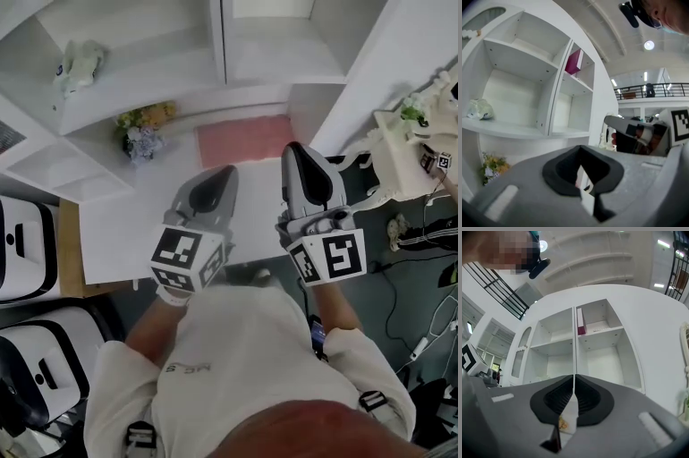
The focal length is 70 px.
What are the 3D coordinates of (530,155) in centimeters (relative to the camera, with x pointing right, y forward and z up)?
(-34.0, 39.8, -31.6)

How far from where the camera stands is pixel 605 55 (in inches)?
129.30

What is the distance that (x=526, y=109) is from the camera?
0.399 metres

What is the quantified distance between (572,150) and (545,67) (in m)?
0.374

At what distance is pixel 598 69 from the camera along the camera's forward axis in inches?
41.79

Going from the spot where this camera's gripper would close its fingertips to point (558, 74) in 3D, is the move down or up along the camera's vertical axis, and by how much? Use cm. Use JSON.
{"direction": "up", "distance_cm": 24.3}

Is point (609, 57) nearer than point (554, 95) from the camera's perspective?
No

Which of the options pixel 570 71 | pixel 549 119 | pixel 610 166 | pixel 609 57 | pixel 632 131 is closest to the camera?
pixel 610 166

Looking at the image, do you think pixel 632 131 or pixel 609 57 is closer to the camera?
pixel 632 131

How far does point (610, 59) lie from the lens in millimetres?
3522

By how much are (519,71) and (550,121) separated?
1.210 feet

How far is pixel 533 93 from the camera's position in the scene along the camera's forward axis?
42.6 cm

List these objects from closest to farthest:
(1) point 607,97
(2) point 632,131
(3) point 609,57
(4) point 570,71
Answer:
1. (2) point 632,131
2. (4) point 570,71
3. (1) point 607,97
4. (3) point 609,57

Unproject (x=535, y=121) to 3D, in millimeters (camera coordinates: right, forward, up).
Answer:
(-284, 440, -56)

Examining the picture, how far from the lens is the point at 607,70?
3.932m

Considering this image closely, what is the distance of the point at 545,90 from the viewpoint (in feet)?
1.267

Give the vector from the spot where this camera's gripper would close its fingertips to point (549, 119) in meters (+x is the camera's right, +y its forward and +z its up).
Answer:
(-0.122, 0.164, 0.026)

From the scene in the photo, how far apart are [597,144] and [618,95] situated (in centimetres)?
391.5

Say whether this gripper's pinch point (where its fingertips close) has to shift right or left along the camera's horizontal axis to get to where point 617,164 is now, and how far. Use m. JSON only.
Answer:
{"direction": "right", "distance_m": 0.029}

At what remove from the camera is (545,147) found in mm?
482

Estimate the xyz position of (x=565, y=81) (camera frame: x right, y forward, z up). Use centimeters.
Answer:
(-6.3, 39.4, 19.9)

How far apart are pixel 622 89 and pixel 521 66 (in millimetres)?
4851

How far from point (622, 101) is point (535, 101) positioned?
4018 millimetres

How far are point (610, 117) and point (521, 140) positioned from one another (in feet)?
1.739

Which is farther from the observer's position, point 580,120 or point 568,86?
point 580,120

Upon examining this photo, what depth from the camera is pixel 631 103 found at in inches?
114.59

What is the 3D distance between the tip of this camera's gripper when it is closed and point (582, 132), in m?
0.312
